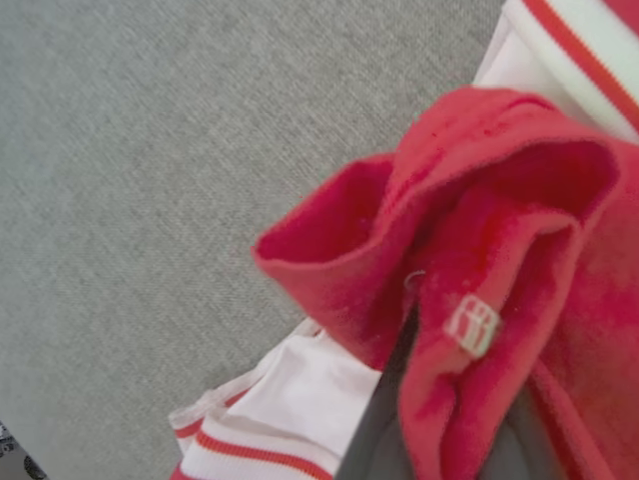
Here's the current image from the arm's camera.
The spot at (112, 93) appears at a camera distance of 7 in.
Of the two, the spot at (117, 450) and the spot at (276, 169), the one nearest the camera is the spot at (276, 169).
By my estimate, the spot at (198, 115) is 6 in from the camera.
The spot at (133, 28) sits 7 in from the camera.
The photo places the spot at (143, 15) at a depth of 7 in.
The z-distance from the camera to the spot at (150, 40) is 7 in.
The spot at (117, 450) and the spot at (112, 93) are 5 in apart.
